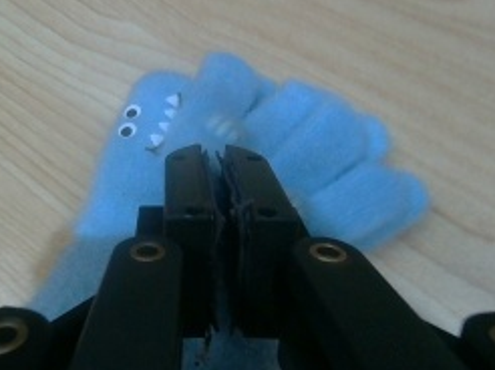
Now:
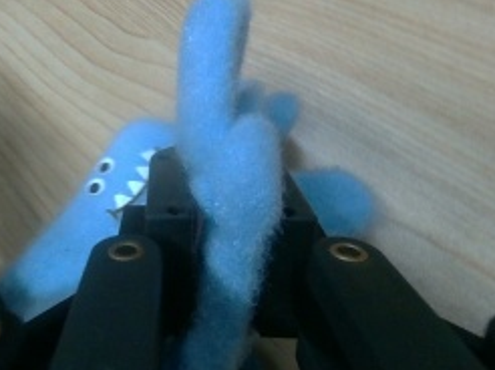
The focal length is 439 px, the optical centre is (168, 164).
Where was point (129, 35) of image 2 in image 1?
[103, 16]
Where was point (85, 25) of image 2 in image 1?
[53, 4]
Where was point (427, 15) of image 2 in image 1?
[353, 11]
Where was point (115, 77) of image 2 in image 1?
[97, 55]
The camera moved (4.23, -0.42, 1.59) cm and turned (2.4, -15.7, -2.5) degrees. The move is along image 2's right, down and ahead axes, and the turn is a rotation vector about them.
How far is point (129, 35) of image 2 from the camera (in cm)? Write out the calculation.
Same point in image 1: (103, 16)
Lens distortion: small
With the camera's turn undone = (103, 16) rotated by (-2.4, 15.7, 2.5) degrees = (230, 36)
Shift in x = 230 - 129 = 101 px
Pixels from centre = 230 - 168 = 62 px
Depth = (focal length * move right - pixels from centre * move ahead) / shift = (439 * 4.23 - 62 * 1.59) / 101 = (1856.97 - 98.58) / 101 = 1758.39 / 101 = 17.4 cm
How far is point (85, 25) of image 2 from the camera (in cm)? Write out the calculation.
Same point in image 1: (53, 4)
Lens distortion: small
With the camera's turn undone = (53, 4) rotated by (-2.4, 15.7, 2.5) degrees = (183, 27)
Shift in x = 183 - 85 = 98 px
Pixels from centre = 183 - 168 = 15 px
Depth = (focal length * move right - pixels from centre * move ahead) / shift = (439 * 4.23 - 15 * 1.59) / 98 = (1856.97 - 23.85) / 98 = 1833.12 / 98 = 18.7 cm
